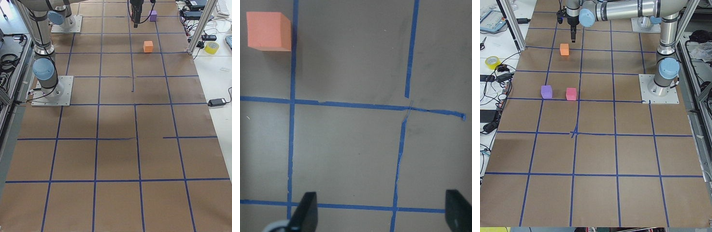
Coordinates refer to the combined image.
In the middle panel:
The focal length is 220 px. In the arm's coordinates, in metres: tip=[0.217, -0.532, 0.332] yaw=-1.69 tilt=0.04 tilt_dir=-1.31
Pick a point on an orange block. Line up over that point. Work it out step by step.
Orange block: pixel (268, 31)
Going straight down, the gripper lands at: (364, 129)
Offset right in the image ≈ -0.169 m
Offset up in the image ≈ 0.193 m
Image right, in the arm's axes = (cos(yaw), sin(yaw)) = (cos(-1.69), sin(-1.69)) = (-0.119, -0.993)
Image up, in the arm's axes = (-sin(yaw), cos(yaw)) = (0.993, -0.119)
Move = offset right × image right + offset up × image up = -0.169 × (-0.119, -0.993) + 0.193 × (0.993, -0.119) = (0.212, 0.145) m
Target = tip + move = (0.217, -0.532) + (0.212, 0.145) = (0.429, -0.387) m
Length of the move = √(0.212² + 0.145²) = 0.257 m
Lined up to begin with (within 0.02 m)? 0.257 ≥ 0.02, so no
